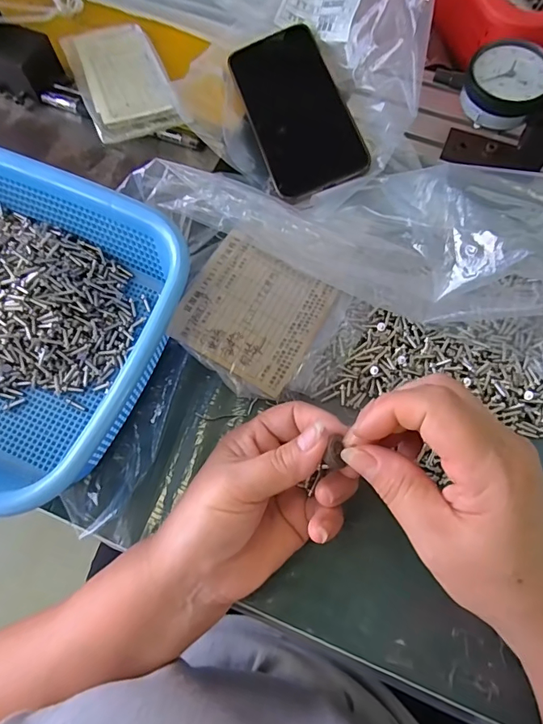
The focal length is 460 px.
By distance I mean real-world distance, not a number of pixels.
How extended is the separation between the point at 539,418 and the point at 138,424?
27.8 centimetres

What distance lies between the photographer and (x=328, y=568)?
11.57 inches

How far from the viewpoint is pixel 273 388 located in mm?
308

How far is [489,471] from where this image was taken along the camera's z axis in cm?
18.7

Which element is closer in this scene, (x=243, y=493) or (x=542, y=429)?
(x=243, y=493)

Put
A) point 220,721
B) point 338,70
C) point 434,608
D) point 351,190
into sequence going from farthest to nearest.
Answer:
point 338,70 > point 351,190 > point 434,608 > point 220,721

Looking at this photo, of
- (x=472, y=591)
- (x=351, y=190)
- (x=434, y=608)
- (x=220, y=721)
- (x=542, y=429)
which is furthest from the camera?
(x=351, y=190)

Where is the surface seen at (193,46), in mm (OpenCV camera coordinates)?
(-70, -285, 412)

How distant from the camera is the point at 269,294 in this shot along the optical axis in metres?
0.322

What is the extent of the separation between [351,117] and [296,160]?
0.056 metres

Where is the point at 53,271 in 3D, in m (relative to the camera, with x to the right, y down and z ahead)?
(-0.159, -0.066, 0.333)

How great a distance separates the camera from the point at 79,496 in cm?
30.9

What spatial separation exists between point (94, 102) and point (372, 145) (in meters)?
0.229

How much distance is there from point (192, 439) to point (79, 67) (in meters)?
0.338

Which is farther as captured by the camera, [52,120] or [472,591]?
[52,120]

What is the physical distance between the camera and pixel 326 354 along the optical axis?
1.090 feet

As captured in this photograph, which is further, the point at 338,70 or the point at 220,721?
the point at 338,70

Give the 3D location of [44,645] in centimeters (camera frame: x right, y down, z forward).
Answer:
(-13.4, 16.7, 26.9)

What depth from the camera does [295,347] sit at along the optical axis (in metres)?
0.314

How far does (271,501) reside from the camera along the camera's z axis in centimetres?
27.6

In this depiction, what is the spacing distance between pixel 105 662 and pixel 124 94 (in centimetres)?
41.0

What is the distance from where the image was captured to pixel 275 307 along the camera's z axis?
12.58 inches

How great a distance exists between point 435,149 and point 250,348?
0.220 m
